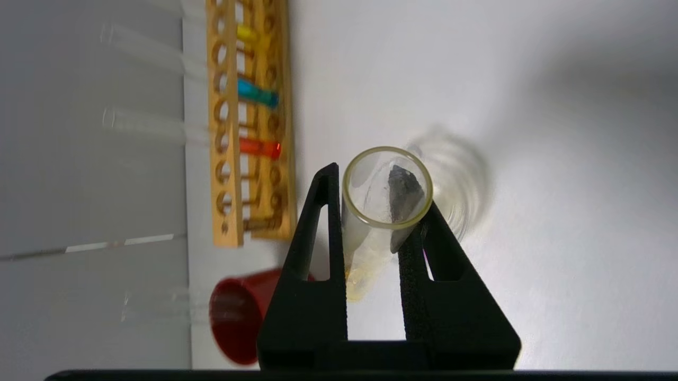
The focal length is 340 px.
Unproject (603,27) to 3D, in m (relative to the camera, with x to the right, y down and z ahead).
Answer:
(0.183, -0.110, 0.231)

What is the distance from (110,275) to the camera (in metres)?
0.428

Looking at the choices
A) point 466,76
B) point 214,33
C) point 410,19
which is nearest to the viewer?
point 466,76

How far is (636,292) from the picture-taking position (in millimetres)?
223

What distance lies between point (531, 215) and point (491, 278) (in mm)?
59

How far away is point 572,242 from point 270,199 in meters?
0.287

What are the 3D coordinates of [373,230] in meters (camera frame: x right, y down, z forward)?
(0.011, 0.012, 0.097)

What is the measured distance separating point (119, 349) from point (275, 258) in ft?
0.788

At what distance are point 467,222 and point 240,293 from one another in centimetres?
23.4

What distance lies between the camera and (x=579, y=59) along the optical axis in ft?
0.783

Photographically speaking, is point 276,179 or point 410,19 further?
point 276,179

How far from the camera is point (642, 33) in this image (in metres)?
0.220

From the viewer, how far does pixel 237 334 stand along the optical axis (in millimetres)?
342

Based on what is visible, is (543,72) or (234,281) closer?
(543,72)

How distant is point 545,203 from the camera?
0.827ft

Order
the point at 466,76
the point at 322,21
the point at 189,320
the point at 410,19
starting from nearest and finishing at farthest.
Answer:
the point at 466,76 → the point at 410,19 → the point at 322,21 → the point at 189,320

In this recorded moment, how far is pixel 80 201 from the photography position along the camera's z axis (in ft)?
1.321

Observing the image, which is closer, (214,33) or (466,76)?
(466,76)

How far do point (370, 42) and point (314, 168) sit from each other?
14.0 cm

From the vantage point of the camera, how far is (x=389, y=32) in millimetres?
321

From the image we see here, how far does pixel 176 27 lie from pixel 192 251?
0.335m

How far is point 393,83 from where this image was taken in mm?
319

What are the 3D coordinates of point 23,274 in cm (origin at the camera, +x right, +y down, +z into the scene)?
(-33.2, 9.2, 36.0)
